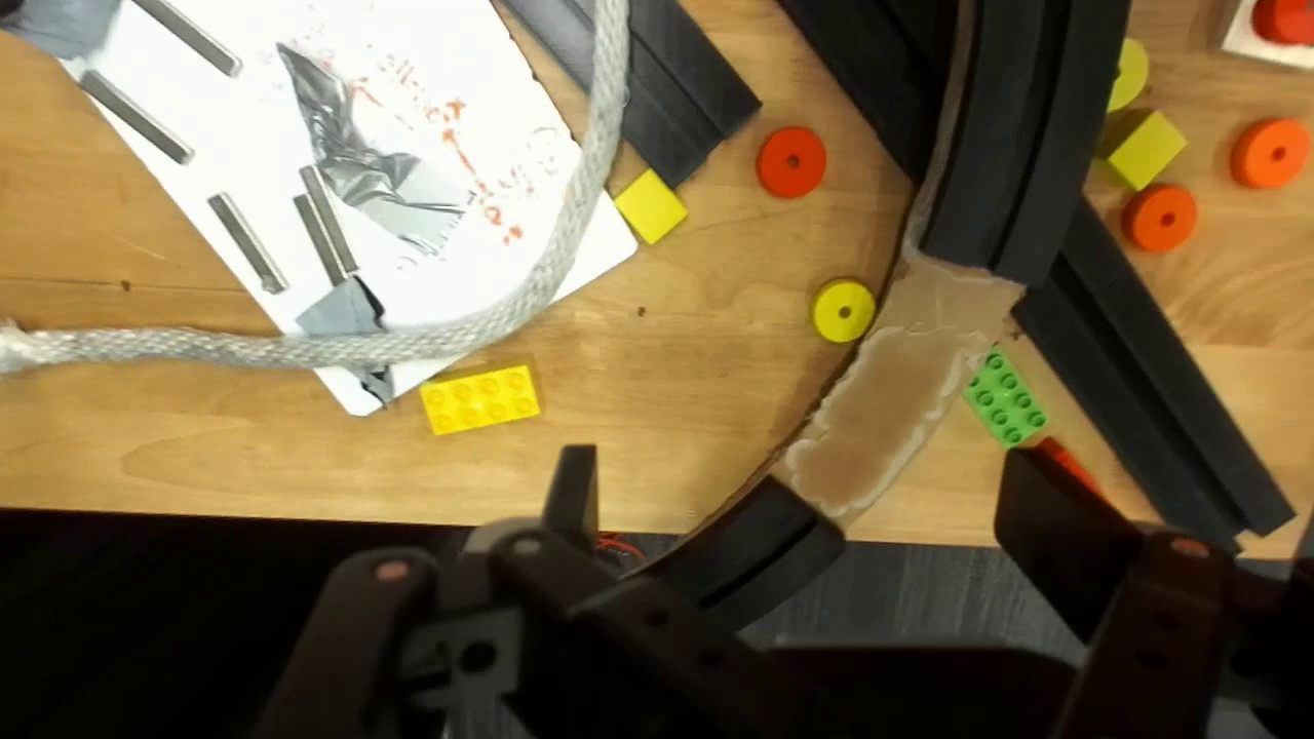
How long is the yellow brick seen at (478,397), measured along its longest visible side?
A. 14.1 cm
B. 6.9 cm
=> B
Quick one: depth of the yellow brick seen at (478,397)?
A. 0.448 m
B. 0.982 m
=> A
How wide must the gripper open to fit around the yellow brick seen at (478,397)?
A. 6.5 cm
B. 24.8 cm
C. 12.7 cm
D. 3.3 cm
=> D
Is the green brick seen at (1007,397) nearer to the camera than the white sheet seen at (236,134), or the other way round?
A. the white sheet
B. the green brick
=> A
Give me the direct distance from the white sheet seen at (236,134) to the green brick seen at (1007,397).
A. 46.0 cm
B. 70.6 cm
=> A
